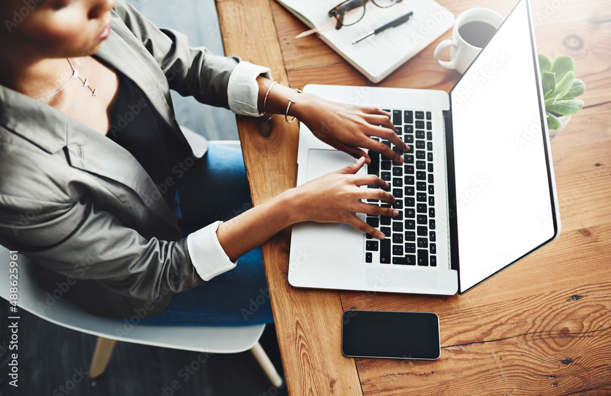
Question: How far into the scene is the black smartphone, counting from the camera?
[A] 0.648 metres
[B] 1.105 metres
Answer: [A]

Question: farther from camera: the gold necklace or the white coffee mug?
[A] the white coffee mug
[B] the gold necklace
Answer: [A]

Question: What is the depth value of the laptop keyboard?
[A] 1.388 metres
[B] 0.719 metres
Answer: [B]

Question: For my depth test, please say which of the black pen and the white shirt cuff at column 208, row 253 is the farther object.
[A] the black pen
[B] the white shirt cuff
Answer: [A]

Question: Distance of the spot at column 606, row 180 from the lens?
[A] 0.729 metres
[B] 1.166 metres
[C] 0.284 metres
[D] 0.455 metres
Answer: [A]

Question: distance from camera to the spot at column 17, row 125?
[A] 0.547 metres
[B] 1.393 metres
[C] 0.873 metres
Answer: [A]

